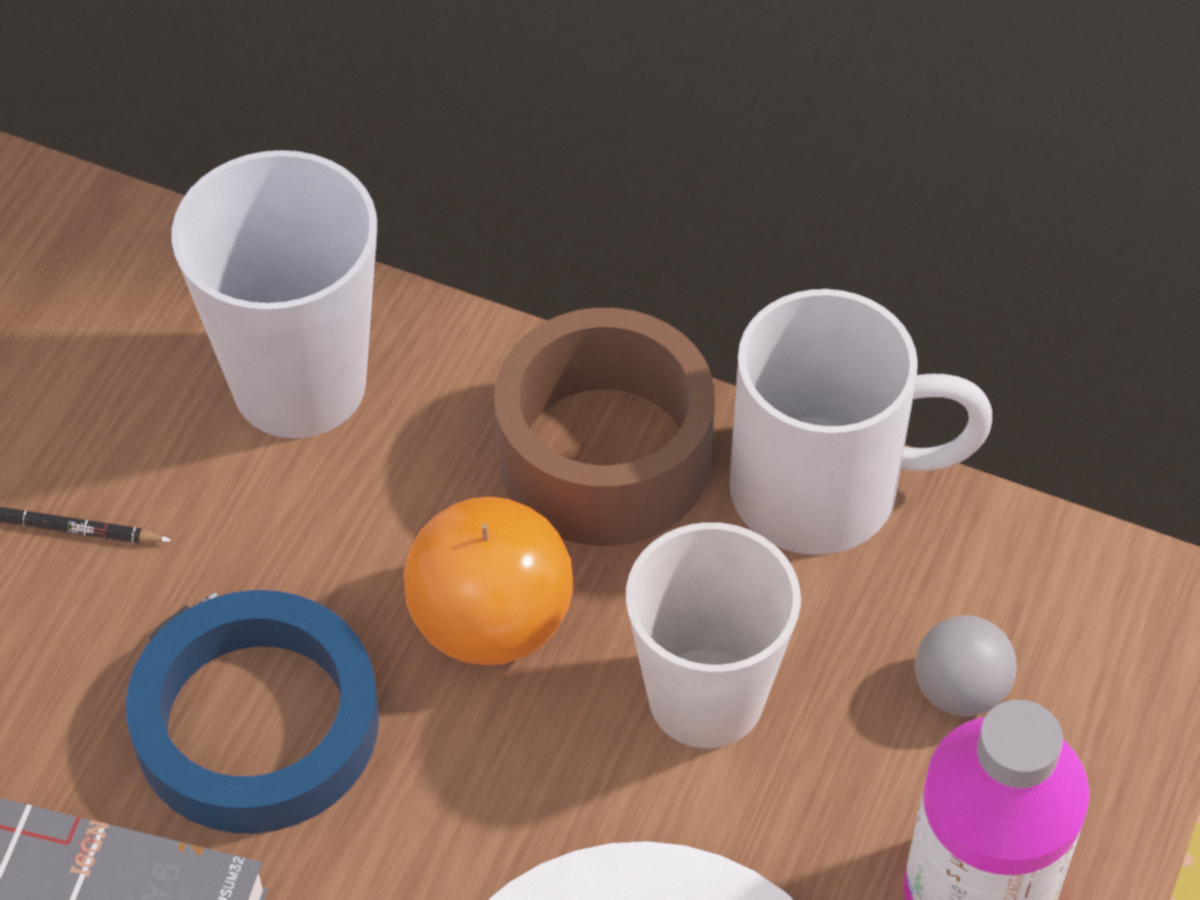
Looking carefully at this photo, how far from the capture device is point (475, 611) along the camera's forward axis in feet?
3.542

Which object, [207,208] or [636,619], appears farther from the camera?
[207,208]

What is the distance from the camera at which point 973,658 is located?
1.083 m

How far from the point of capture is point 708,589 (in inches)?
43.21

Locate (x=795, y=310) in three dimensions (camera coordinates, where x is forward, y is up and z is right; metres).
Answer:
(1.130, 0.061, 0.085)

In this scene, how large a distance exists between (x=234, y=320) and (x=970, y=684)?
1.141 ft

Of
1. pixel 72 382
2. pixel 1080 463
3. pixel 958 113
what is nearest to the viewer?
pixel 72 382

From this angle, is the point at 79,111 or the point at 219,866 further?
the point at 79,111

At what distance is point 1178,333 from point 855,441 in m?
0.417

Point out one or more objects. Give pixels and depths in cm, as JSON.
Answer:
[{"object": "bottle", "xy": [998, 810], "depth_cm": 96.7}, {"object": "cup", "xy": [278, 256], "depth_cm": 118.9}]

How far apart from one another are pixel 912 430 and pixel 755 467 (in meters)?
0.504

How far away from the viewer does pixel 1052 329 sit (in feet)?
4.872

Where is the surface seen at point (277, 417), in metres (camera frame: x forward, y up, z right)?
(1.181, 0.015, -0.147)

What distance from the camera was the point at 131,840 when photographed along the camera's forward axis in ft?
3.452

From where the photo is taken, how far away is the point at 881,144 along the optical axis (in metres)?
1.423

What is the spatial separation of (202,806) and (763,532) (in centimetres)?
27.7

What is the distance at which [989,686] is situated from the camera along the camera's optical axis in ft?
3.558

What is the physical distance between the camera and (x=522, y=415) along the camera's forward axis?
114.5cm
